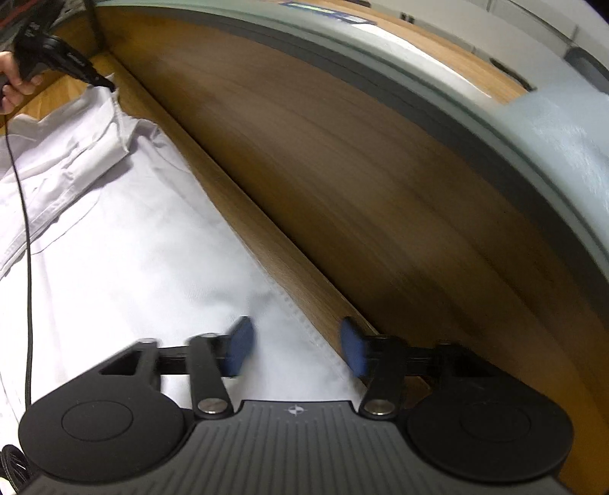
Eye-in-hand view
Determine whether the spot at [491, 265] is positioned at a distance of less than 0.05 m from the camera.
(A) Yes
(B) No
B

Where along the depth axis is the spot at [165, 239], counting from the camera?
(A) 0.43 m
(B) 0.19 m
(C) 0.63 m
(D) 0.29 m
B

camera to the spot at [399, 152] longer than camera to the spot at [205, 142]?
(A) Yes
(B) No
B

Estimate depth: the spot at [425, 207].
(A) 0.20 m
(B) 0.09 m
B

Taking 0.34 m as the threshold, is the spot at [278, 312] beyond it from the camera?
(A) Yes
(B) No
B

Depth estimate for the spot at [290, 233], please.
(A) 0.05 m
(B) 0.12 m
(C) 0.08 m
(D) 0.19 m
D

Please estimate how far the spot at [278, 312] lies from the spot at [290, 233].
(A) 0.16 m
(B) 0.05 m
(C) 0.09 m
B

